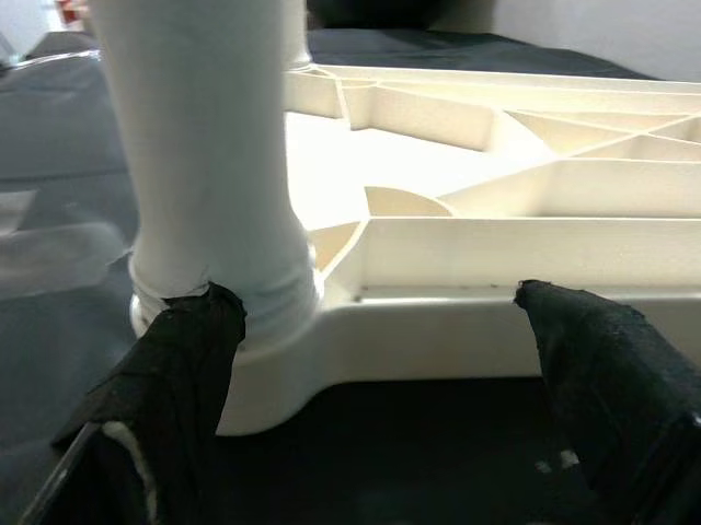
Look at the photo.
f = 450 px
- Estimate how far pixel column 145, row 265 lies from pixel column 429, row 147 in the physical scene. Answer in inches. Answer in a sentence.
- They're about 8.5 inches apart.
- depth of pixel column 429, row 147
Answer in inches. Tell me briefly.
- Somewhere near 10.9 inches.
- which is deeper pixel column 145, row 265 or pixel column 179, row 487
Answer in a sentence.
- Pixel column 145, row 265 is deeper.
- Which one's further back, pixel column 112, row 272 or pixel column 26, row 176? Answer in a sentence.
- It would be pixel column 26, row 176.
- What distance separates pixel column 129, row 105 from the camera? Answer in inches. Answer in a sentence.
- It's roughly 3.2 inches from the lens.
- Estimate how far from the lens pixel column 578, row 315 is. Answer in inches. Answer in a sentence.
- It's 3.1 inches away.
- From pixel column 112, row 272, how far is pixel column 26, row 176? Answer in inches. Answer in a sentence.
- I get 5.4 inches.
